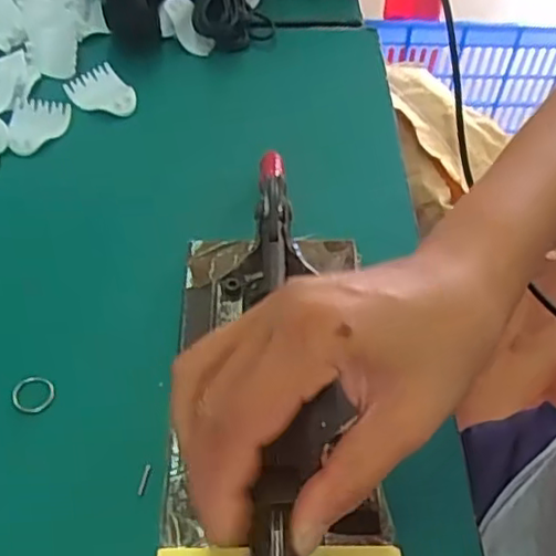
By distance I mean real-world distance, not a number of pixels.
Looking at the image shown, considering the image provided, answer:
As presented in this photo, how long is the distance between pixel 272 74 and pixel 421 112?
0.640 feet

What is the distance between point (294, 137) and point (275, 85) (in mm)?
40

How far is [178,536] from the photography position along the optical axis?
0.984 ft

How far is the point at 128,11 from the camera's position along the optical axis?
0.507 m

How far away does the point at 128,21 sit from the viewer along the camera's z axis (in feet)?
1.660

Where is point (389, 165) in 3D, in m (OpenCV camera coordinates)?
(0.088, -0.086, 0.573)

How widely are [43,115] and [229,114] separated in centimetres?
13.0

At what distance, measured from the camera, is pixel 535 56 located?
127.8 centimetres

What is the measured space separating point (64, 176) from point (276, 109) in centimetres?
16.8

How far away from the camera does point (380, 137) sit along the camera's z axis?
568 mm

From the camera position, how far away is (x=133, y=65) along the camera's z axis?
1.673ft

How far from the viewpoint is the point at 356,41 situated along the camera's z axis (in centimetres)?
56.3

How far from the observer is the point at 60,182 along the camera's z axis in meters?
0.463

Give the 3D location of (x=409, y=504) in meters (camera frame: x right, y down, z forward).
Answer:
(0.060, 0.104, 0.311)

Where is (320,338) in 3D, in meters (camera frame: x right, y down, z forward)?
(0.014, 0.021, 0.233)

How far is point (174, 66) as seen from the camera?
53.1 cm
